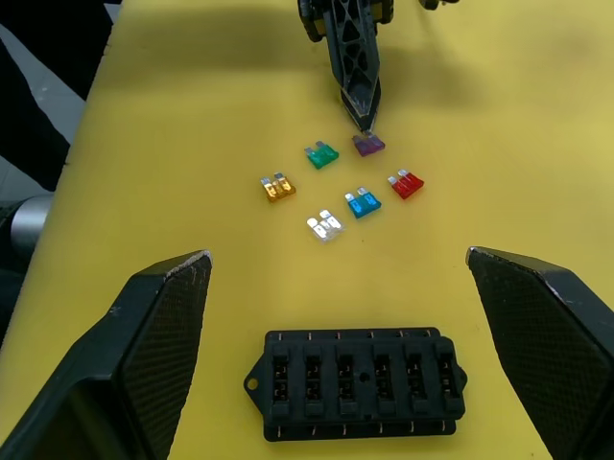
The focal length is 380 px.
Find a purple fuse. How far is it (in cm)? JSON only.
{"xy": [367, 146], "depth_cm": 25.8}
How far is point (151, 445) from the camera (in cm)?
6.4
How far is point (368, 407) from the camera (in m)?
0.161
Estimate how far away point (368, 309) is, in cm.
21.0
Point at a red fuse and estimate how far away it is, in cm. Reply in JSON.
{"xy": [408, 184], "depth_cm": 24.2}
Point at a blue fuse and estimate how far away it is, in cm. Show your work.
Location: (363, 205)
Opposite edges: (350, 207), (373, 195)
Span in the image = sqrt((373 - 350)^2 + (207 - 195)^2) = 26 px
Real span: about 1.7 cm
Depth = focal length * real span / span in the image = 380 * 1.7 / 26 = 24.8 cm
